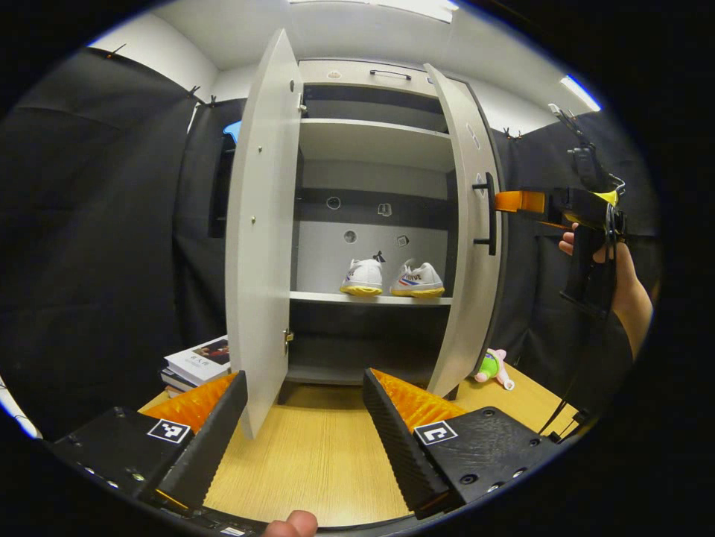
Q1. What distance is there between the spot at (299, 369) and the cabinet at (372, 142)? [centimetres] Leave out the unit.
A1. 75.8

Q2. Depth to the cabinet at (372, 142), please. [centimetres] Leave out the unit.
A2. 61.0

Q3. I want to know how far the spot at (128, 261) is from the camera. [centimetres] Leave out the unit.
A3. 58.2

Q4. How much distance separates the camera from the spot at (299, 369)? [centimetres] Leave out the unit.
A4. 58.3

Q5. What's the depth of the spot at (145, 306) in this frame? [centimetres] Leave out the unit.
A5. 65.9

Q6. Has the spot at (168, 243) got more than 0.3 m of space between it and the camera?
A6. Yes.

